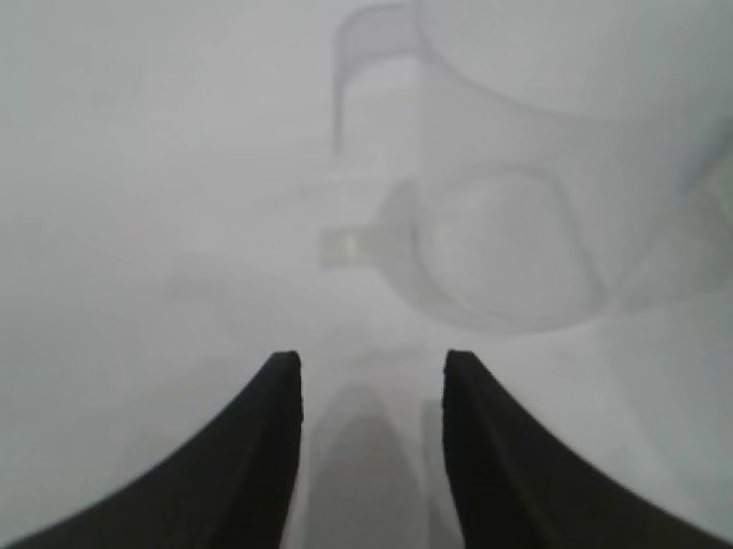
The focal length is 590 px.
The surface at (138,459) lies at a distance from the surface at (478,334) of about 9.1 cm.
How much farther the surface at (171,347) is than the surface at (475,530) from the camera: 6.5 cm.
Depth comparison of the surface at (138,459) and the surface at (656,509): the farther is the surface at (138,459).
